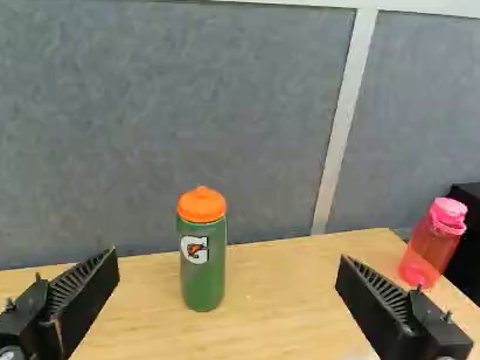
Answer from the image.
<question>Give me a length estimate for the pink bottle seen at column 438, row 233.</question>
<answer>about 178 mm</answer>
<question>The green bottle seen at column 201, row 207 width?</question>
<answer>about 70 mm</answer>
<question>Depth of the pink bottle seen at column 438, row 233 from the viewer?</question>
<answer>about 466 mm</answer>
